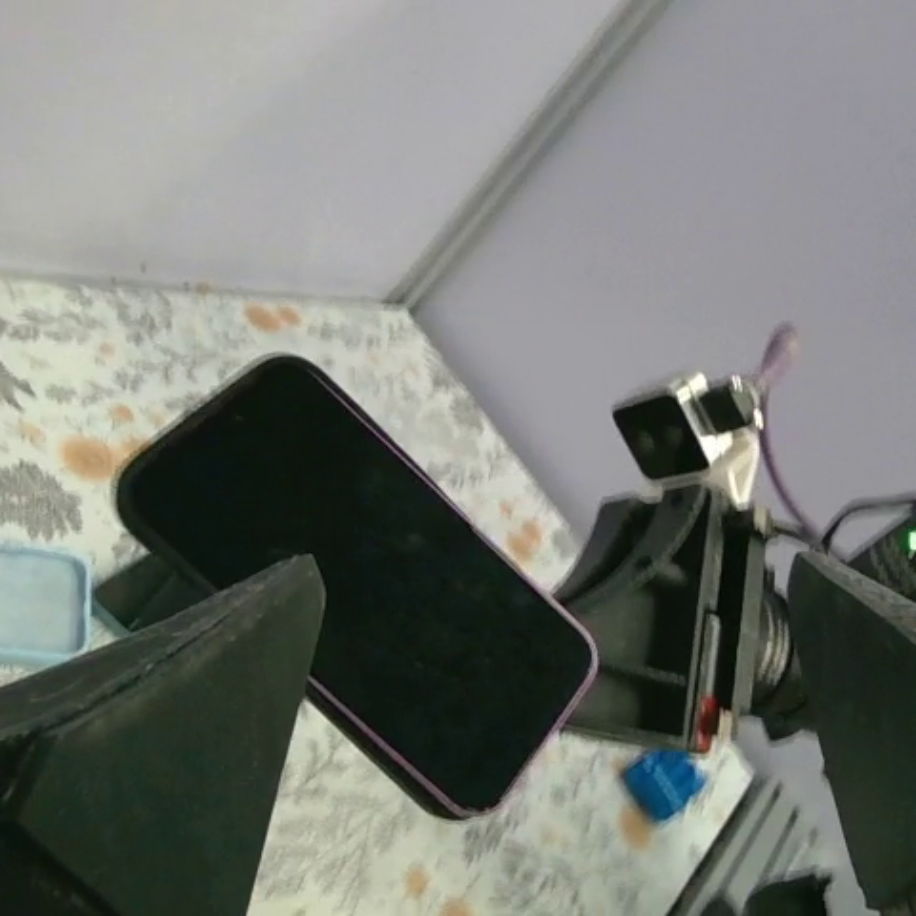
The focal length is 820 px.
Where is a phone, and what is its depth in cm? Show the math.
Position in the image: (453, 668)
Endpoints: (188, 416), (540, 746)
Size in the image = √((540 − 188)² + (746 − 416)²) = 482 px
Actual size ≈ 14.6 cm
Distance = focal length × actual size / size in the image = 820 × 14.6 / 482 = 24.8 cm
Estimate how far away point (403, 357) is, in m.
0.980
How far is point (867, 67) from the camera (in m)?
0.781
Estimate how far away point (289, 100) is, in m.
0.697
